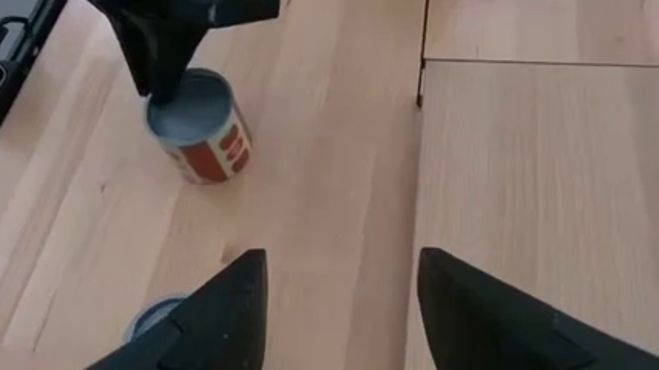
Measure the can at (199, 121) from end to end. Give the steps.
Actual span ~ 7.0 cm
Edges: (177, 91), (236, 171)
Apparent span = sqrt((236 - 177)**2 + (171 - 91)**2) = 99 px
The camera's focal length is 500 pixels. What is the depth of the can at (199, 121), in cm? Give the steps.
Distance = focal length * actual span / apparent span = 500 * 7.0 / 99 = 35.4 cm
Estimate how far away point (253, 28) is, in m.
0.44
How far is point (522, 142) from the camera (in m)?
0.29
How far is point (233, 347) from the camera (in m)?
0.07
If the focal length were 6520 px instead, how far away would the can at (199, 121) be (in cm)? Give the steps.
Distance = focal length * actual span / apparent span = 6520 * 7.0 / 99 = 461.0 cm
